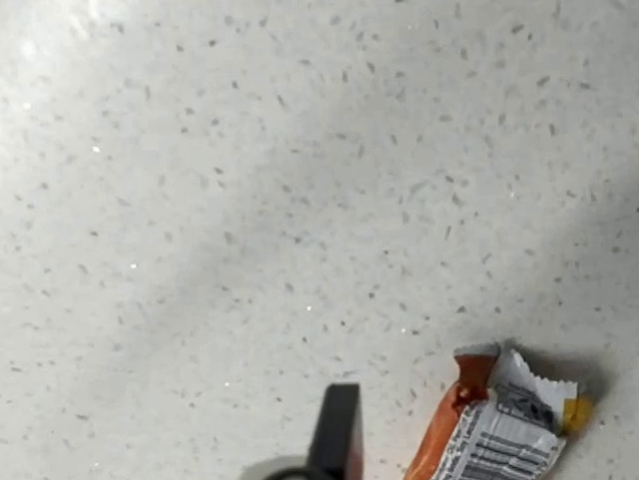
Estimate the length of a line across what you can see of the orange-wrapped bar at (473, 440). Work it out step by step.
Real size ≈ 4.4 cm
Opposite edges: (431, 422), (548, 473)
Apparent size = √((548 - 431)² + (473 - 422)²) = 128 px
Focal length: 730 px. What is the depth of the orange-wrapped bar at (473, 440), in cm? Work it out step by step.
Distance = focal length · real size / apparent size = 730 · 4.4 / 128 = 25.1 cm
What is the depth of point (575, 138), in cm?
20.6
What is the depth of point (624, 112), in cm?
20.1
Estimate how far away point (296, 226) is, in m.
0.23
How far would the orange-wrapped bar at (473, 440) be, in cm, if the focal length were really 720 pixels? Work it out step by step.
Distance = focal length · real size / apparent size = 720 · 4.4 / 128 = 24.8 cm
